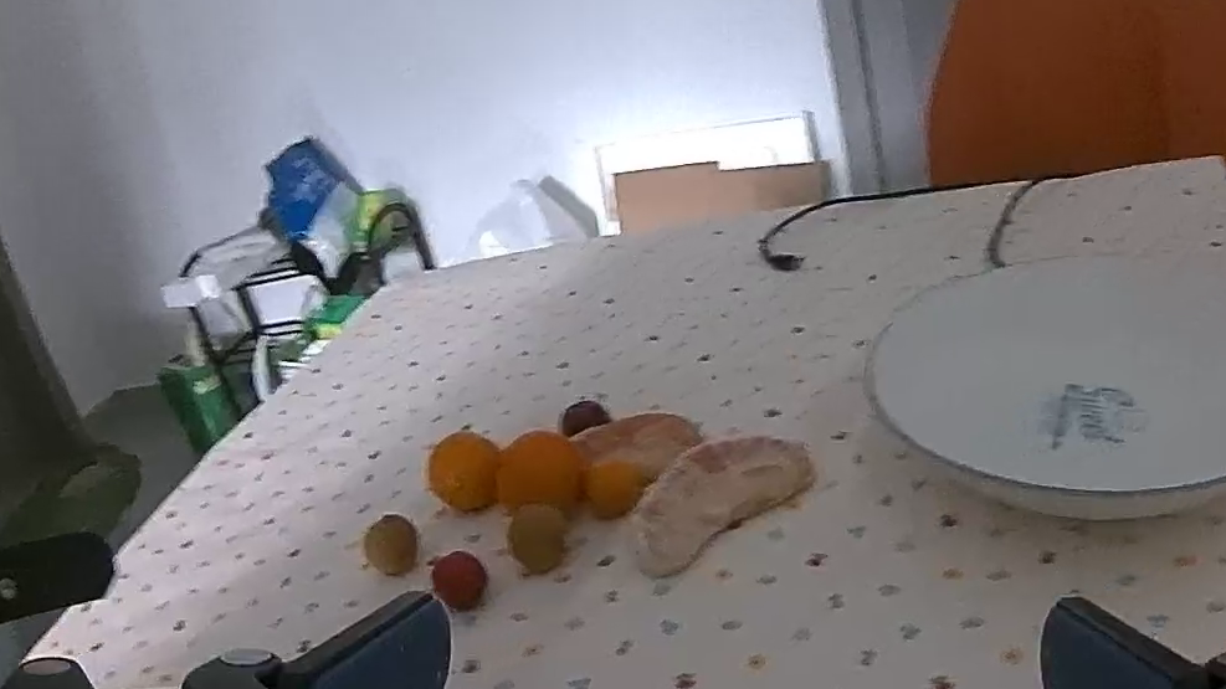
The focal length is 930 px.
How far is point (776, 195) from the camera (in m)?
1.90
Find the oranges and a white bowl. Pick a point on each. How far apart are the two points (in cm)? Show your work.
Oranges: pixel (517, 471), depth ≈ 40.5 cm
White bowl: pixel (1098, 385), depth ≈ 42.2 cm
Gap in the image plane ≈ 27.4 cm
Depth gap = 42.2 − 40.5 = 1.7 cm
Distance = √(gap in the image plane² + depth gap²) = √(27.4² + 1.7²) = 27.5 cm
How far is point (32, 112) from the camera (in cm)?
205.6
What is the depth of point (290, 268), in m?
2.03
